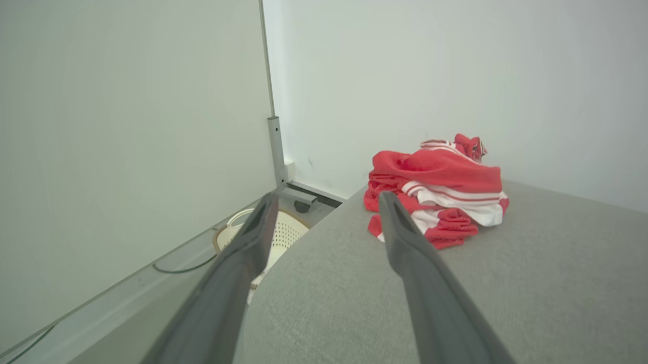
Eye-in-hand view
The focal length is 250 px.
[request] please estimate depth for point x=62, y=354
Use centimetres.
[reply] 55.8 cm
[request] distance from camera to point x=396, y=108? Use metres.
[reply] 0.778 m
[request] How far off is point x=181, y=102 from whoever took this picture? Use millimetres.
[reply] 696 mm
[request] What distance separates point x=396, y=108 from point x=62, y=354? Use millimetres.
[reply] 1118 mm
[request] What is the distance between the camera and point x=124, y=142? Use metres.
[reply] 0.599 m
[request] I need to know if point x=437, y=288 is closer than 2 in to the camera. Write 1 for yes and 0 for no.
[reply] 0
